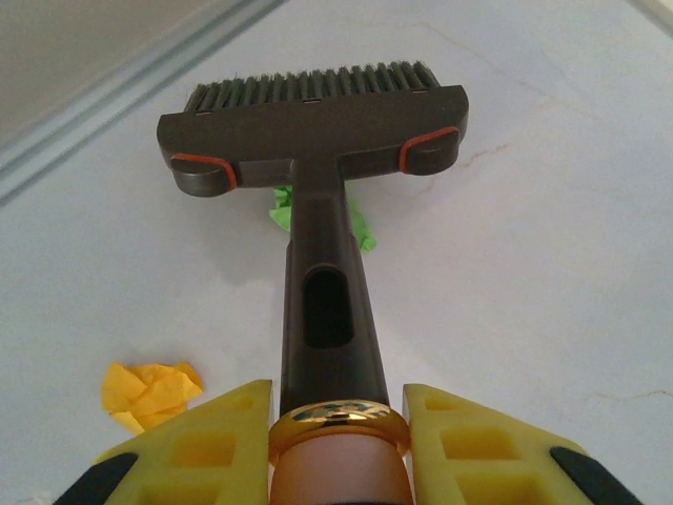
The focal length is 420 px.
So how far away from us is the orange-yellow scrap near (151, 390) in this picture? A rough figure will do. Spell it out.
Answer:
two hundred twenty-three millimetres
Which sits closer to the camera, the brush near (313, 127) or the surface at (410, 47), in this frame?
Answer:
the brush near (313, 127)
Compare the surface at (75, 248) with the surface at (106, 476): which one is closer to the camera?
Answer:
the surface at (106, 476)
Find the distance between the green scrap near (363, 227) and the camera. A rough figure will do. Spell it out.
Answer:
two hundred sixty-eight millimetres
Which is more close to camera, the surface at (190, 184) or the surface at (641, 113)?
Answer:
the surface at (190, 184)
Can you see whether the surface at (332, 107) or the surface at (640, 139) is farther from the camera?
Answer:
the surface at (640, 139)
How distant is the green scrap near (363, 227) from the surface at (640, 139)? A rough figure will do. Spell it out.
Answer:
two hundred sixty-six millimetres
